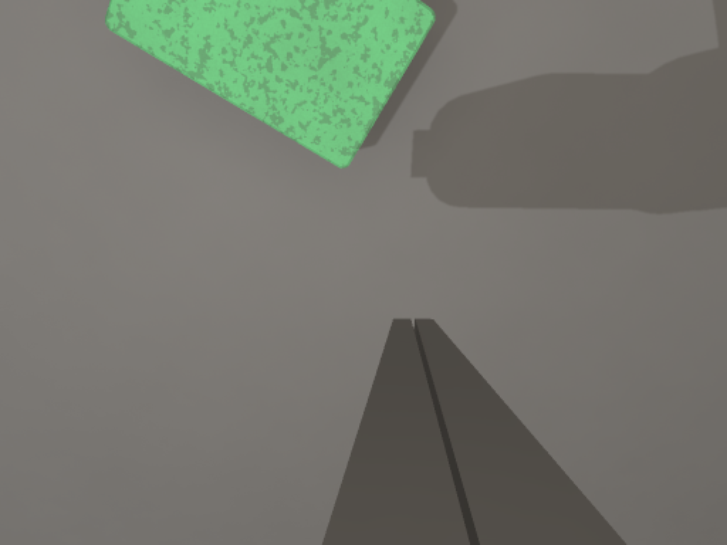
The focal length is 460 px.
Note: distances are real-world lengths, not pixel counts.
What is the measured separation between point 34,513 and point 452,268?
12.99 inches

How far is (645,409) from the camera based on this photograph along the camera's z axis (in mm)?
268

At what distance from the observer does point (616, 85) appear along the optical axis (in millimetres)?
190

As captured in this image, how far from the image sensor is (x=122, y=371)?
0.259m

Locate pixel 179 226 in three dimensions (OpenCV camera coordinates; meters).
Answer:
(-0.088, -0.022, 0.220)

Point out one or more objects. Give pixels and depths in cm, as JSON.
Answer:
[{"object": "sponge", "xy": [287, 58], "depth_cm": 15.9}]

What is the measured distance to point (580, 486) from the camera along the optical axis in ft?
0.979

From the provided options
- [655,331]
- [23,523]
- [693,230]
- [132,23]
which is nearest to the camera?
[132,23]

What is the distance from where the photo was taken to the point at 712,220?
0.216 meters

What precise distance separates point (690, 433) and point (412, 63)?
270 mm

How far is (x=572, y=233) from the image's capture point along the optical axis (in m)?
0.219

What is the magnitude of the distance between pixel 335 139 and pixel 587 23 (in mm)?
109

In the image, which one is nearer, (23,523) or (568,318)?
(568,318)

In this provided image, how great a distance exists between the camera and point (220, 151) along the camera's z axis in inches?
8.00

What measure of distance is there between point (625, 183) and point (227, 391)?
0.232 m

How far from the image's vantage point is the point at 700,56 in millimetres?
184

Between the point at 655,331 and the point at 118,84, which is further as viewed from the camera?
the point at 655,331

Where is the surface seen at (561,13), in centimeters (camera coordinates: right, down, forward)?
(7.7, -10.1, 17.8)
